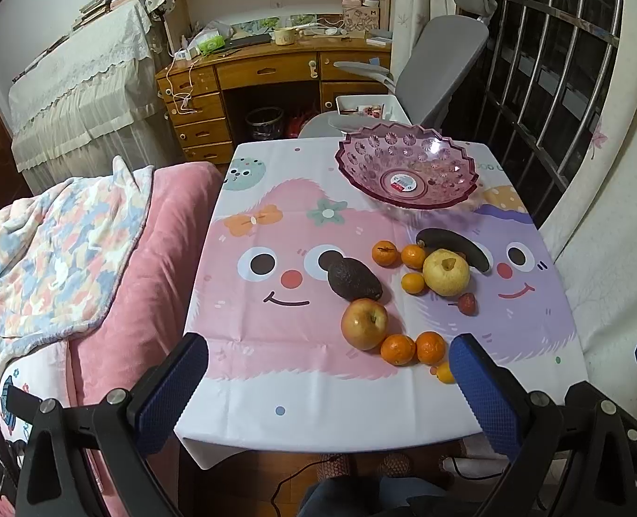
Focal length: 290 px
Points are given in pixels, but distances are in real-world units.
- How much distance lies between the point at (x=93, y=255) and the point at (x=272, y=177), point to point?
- 23.5 inches
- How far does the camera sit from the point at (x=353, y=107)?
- 41.7 inches
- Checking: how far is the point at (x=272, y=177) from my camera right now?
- 23.3 inches
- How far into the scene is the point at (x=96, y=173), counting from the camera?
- 53.4 inches
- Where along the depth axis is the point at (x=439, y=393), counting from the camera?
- 13.0 inches
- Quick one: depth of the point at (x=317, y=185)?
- 22.4 inches
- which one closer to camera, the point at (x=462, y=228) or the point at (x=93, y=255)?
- The point at (x=462, y=228)
